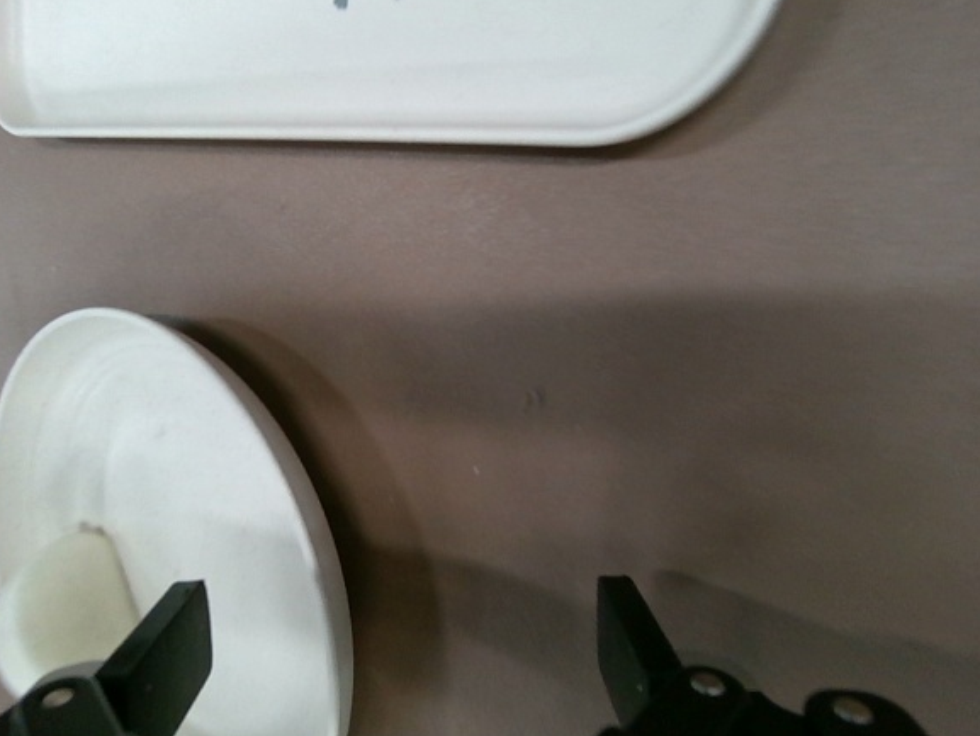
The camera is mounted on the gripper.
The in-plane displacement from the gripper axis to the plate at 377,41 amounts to 0.3 in left and 5.5 in up.
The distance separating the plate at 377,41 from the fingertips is 5.6 in.
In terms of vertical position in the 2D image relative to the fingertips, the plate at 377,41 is further up.
